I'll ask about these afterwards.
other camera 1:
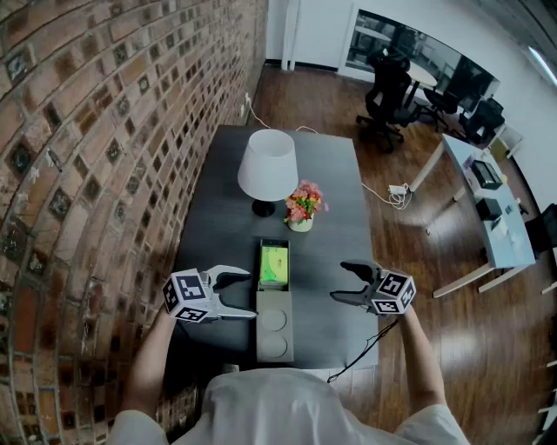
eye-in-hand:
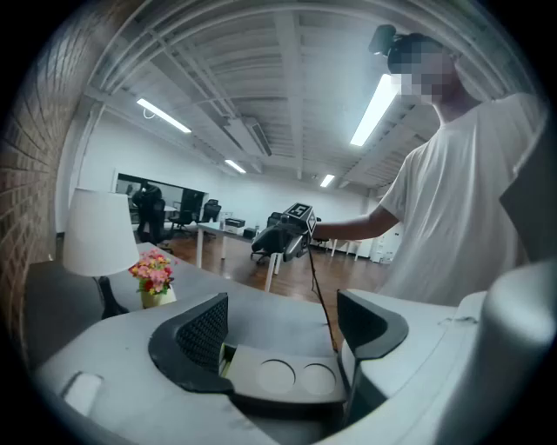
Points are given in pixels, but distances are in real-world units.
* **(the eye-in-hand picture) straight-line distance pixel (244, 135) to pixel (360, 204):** 4.48 metres
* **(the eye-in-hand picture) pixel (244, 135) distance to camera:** 2.43 metres
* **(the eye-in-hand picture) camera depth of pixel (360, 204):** 4.51 metres
